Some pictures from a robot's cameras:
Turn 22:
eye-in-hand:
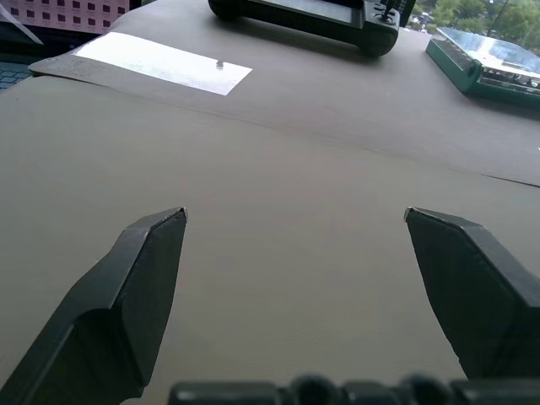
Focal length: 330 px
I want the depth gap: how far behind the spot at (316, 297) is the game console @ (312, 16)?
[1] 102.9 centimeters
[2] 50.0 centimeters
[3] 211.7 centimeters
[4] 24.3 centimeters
4
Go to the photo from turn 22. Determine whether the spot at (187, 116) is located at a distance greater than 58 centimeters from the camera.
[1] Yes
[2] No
2
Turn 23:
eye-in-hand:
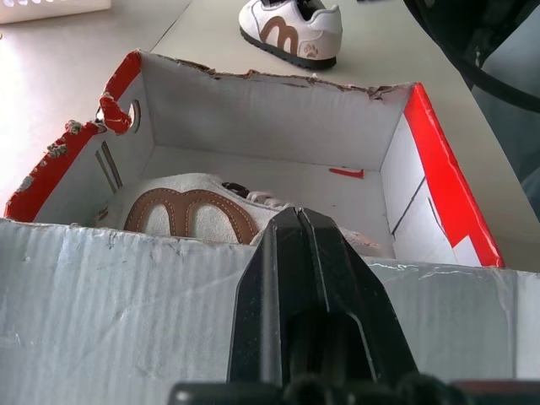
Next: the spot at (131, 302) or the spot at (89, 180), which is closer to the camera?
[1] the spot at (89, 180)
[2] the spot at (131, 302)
2
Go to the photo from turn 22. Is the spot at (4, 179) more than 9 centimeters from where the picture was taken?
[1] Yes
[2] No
1
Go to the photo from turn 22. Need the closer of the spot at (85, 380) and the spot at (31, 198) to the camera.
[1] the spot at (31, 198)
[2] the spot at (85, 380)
2
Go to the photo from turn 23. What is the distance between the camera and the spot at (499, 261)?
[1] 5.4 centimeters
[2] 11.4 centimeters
2
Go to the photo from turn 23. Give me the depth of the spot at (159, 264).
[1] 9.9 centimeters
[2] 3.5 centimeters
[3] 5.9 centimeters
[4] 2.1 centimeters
1
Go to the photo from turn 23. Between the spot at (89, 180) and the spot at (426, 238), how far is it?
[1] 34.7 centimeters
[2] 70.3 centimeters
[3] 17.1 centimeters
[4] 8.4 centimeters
3
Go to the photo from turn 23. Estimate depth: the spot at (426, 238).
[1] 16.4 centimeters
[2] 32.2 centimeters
1
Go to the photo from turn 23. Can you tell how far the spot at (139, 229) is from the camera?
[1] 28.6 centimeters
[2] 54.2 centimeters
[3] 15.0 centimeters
3
